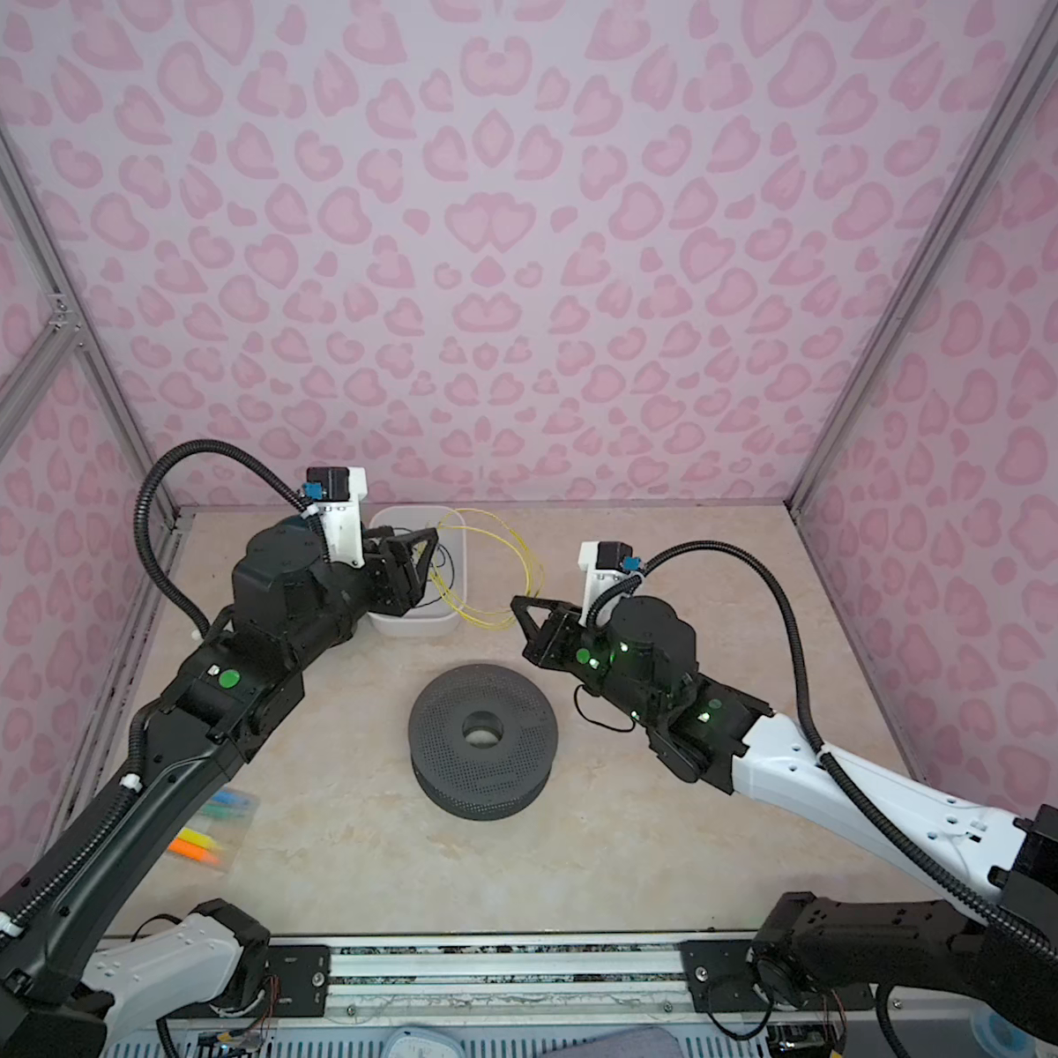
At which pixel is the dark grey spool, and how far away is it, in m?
(503, 779), 0.833 m
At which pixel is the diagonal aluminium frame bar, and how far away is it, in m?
(26, 371), 0.847 m
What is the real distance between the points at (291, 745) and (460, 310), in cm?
68.0
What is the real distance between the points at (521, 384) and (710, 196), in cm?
36.3
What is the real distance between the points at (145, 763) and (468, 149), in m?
0.79
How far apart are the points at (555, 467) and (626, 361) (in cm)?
23.2
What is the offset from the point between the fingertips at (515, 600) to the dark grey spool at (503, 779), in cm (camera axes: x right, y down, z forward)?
-0.7, 23.0, 7.7
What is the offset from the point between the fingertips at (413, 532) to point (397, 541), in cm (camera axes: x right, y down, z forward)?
-1.0, 1.3, -8.9
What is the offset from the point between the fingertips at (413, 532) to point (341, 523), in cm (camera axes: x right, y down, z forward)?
-6.0, -0.4, -9.1
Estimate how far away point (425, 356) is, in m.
1.03
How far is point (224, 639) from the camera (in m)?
0.54
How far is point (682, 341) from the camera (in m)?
1.02
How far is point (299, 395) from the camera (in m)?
1.08
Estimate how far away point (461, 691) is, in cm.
91.6
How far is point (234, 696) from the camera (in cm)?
48.7
